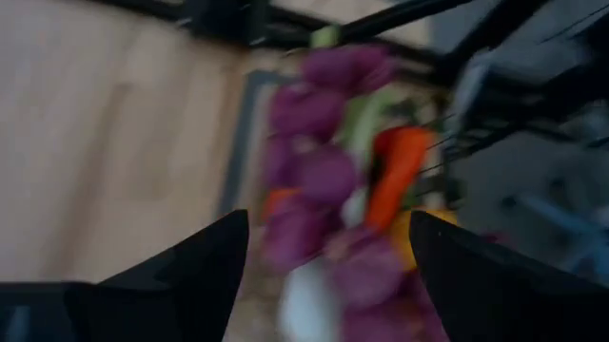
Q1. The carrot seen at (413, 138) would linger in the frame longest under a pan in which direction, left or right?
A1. right

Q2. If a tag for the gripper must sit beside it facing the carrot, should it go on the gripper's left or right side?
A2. right

